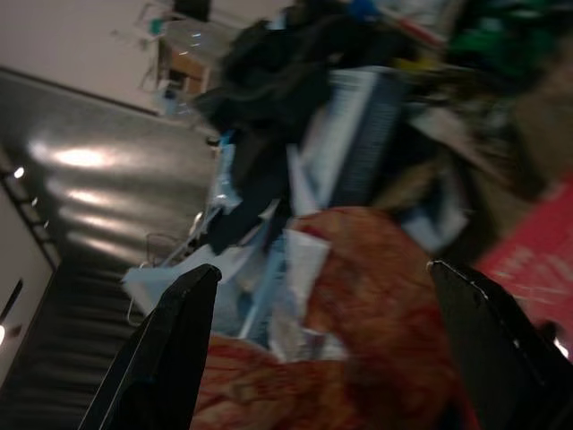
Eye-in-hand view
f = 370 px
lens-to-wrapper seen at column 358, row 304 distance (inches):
6.1
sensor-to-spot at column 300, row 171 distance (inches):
9.1
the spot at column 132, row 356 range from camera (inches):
2.8
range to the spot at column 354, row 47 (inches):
10.1
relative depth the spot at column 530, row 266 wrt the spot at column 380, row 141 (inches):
-3.4
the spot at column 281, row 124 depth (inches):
10.5
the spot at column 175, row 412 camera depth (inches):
3.0
